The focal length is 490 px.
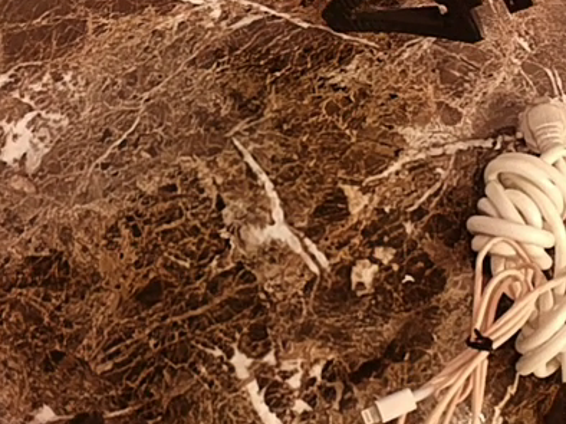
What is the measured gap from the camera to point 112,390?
0.169 metres

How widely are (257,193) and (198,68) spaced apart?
0.225ft

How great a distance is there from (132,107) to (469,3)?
0.159 m

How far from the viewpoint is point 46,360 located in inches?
6.53

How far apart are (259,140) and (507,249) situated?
0.123m

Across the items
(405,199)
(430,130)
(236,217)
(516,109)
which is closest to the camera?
(236,217)

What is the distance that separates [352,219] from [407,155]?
49 mm

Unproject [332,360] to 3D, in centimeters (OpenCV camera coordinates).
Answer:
(2.0, 6.1, 19.8)

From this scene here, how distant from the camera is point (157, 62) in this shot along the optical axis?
222 millimetres

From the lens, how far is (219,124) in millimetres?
220

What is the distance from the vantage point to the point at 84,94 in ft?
0.674

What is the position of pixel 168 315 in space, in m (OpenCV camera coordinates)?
(-0.044, 0.040, 0.186)

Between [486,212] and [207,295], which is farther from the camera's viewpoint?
[486,212]

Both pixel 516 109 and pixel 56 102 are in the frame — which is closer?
pixel 56 102

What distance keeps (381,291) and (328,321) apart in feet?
0.096

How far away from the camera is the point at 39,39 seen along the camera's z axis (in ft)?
0.681

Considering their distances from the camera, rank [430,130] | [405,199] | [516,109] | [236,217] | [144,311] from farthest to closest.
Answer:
[516,109], [430,130], [405,199], [236,217], [144,311]

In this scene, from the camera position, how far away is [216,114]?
22.1cm

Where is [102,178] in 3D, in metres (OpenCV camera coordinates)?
(-0.075, -0.013, 0.196)

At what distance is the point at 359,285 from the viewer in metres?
0.212

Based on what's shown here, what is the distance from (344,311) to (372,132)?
0.091m

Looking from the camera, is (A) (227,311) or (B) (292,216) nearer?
(A) (227,311)

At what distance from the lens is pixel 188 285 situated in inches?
7.56
